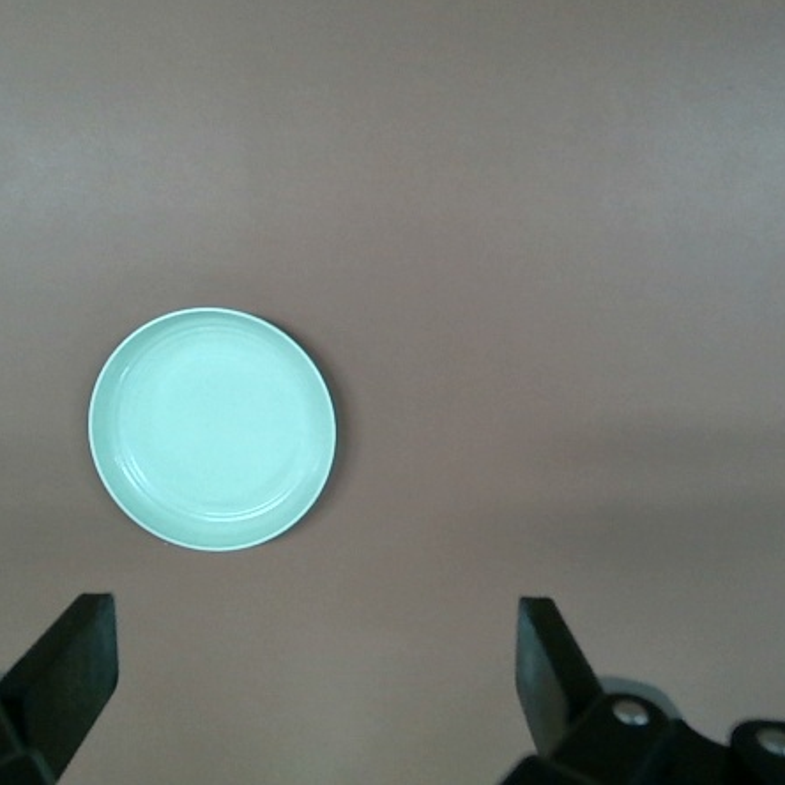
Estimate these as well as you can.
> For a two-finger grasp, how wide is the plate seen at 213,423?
My estimate is 19.8 centimetres.
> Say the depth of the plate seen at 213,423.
Somewhere near 56.5 centimetres.
